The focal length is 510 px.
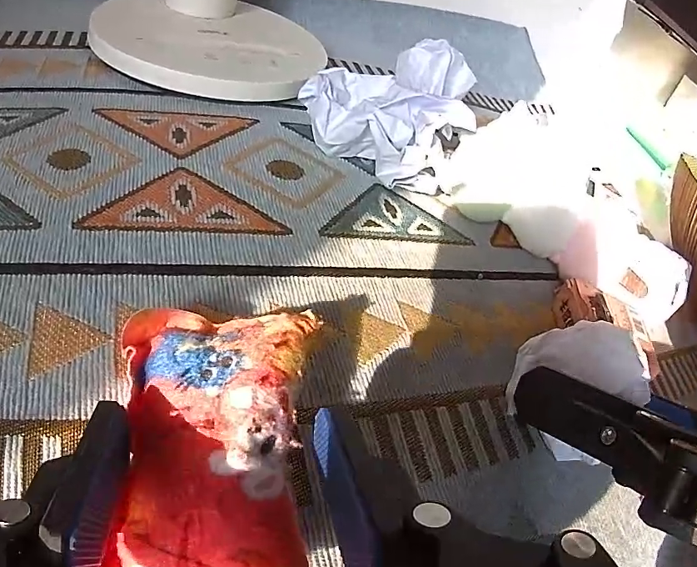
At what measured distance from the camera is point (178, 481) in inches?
3.91

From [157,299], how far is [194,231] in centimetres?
3.8

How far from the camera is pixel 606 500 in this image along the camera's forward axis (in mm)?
177

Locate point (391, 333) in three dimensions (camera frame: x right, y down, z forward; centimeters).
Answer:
(1.6, 1.8, 19.0)

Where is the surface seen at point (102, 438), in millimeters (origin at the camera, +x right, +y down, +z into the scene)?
(-48, 31, 90)

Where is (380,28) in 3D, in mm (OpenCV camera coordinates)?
(38, -217, 406)

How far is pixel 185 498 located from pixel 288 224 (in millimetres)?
132

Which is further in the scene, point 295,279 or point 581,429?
point 295,279

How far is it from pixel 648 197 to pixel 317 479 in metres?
0.470

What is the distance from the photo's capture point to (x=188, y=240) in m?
0.181

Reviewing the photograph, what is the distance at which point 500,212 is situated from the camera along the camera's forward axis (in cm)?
25.9

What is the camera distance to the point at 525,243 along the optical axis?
25.9 centimetres

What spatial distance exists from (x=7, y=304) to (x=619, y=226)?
10.81 inches

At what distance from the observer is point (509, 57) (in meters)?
0.460

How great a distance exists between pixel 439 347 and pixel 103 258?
127 millimetres

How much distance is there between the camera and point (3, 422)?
0.110 metres

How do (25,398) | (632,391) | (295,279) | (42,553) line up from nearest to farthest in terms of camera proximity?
1. (42,553)
2. (25,398)
3. (632,391)
4. (295,279)

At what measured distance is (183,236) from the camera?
0.182 m

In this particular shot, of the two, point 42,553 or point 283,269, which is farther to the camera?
point 283,269

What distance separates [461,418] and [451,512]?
3.77 inches

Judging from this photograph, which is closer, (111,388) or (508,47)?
(111,388)

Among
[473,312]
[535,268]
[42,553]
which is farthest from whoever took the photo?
[535,268]

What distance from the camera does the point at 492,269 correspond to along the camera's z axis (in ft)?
0.803
